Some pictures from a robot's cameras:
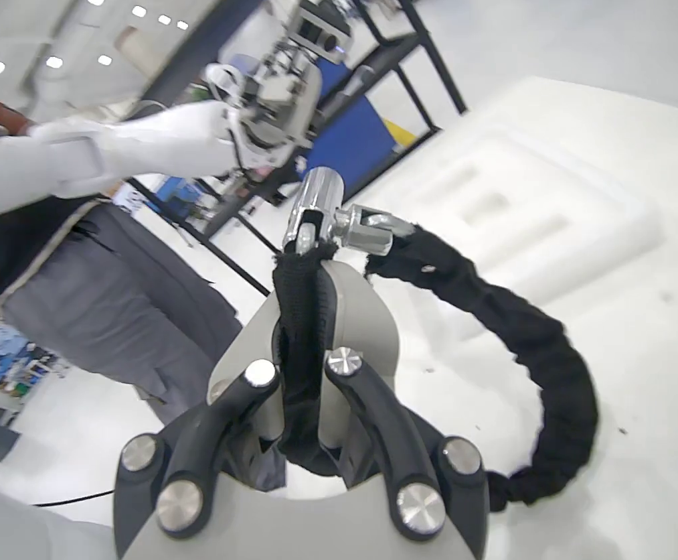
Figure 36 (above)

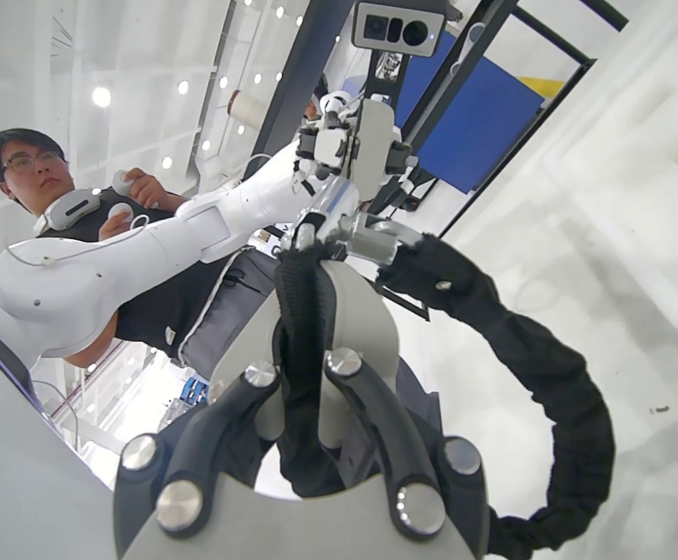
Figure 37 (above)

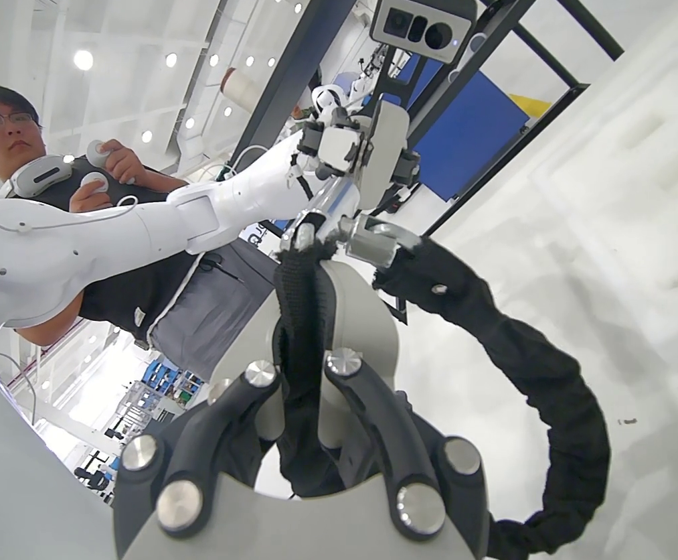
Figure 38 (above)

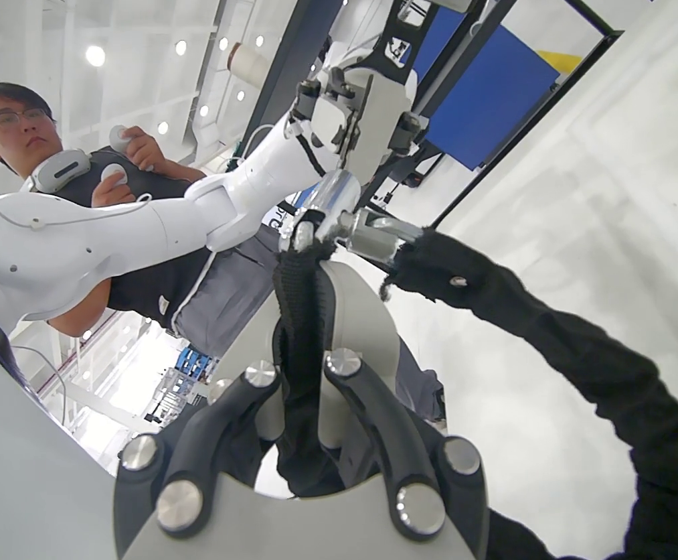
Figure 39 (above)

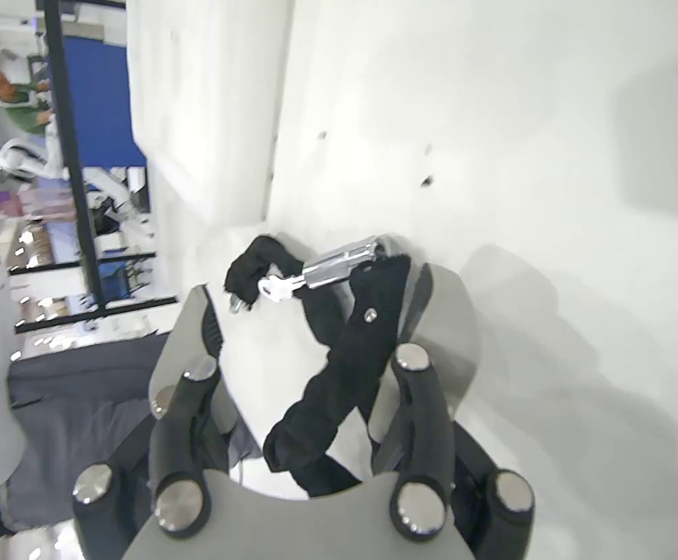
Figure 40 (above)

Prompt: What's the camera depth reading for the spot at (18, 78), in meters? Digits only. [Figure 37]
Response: 2.813

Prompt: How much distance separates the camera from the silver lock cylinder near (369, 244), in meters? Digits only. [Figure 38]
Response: 0.122

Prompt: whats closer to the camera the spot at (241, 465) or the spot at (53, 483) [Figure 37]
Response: spot at (241, 465)

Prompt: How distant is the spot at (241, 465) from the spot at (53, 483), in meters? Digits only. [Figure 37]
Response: 0.289

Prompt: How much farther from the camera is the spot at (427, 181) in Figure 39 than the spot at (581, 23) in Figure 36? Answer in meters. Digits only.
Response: 1.280

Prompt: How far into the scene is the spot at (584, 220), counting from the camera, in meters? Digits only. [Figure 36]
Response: 0.305

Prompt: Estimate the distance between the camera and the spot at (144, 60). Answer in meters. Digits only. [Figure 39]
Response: 4.077

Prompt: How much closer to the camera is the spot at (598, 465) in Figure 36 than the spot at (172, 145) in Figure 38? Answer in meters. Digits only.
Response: 4.922

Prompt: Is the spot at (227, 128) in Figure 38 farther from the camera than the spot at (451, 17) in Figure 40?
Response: yep

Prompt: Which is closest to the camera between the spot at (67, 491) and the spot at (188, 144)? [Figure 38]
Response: spot at (67, 491)

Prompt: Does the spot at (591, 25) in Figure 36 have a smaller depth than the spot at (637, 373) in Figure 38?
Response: nope

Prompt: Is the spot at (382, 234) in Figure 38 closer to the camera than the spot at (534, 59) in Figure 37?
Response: yep

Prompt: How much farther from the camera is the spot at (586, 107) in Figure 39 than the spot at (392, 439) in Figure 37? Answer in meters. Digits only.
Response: 0.318

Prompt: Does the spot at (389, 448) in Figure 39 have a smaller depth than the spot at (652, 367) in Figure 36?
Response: yep

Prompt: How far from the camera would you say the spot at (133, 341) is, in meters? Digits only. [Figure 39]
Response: 4.249

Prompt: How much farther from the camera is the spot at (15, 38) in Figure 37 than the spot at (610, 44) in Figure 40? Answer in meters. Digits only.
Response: 2.526

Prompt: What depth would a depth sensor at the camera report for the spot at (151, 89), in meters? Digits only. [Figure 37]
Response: 4.283

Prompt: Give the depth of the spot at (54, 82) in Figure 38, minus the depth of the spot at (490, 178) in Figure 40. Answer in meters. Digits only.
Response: 3.164

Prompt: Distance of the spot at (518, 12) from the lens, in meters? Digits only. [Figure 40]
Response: 0.101

